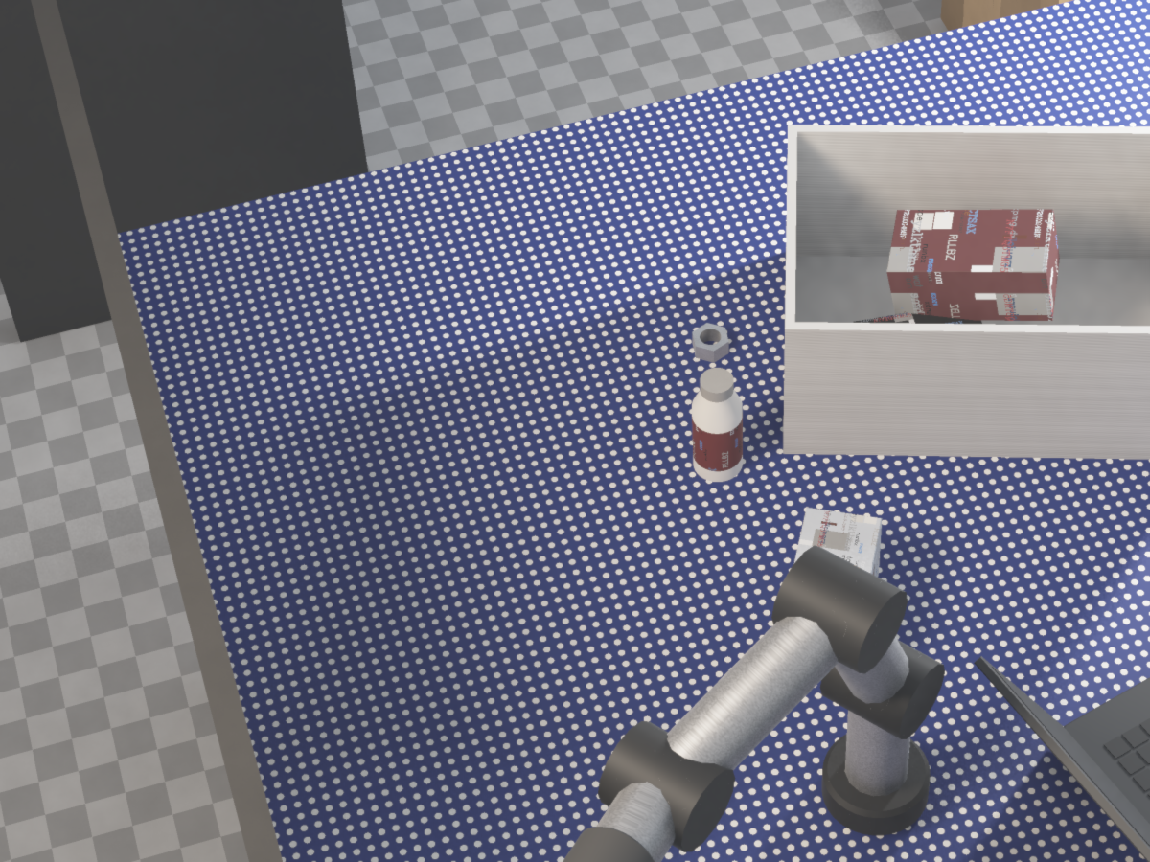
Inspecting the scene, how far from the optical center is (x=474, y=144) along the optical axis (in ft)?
12.574

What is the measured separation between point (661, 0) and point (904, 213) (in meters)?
1.683

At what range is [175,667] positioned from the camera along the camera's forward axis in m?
3.247

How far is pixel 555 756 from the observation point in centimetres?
220.5

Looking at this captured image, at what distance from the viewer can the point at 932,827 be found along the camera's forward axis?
2.141m

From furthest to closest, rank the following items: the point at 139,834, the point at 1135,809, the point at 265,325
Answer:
the point at 139,834, the point at 265,325, the point at 1135,809

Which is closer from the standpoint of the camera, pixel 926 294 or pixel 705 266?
pixel 926 294

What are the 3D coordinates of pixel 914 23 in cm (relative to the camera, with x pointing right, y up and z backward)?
(51.6, 61.9, -395.6)

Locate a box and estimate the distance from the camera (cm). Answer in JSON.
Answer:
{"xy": [975, 263], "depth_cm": 235.4}

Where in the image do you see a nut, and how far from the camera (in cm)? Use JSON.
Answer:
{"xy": [710, 335], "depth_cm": 249.7}

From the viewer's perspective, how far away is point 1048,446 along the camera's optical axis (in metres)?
2.376

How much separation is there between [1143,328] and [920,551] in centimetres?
27.8

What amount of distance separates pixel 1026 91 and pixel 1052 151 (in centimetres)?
28.4

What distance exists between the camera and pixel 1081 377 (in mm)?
2302

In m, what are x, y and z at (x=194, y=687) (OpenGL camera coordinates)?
(-0.472, -0.317, -3.226)

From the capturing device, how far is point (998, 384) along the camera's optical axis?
91.17 inches

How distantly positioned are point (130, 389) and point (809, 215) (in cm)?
86.8

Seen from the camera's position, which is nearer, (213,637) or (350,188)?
(213,637)

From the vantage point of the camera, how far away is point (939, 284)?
2372 mm
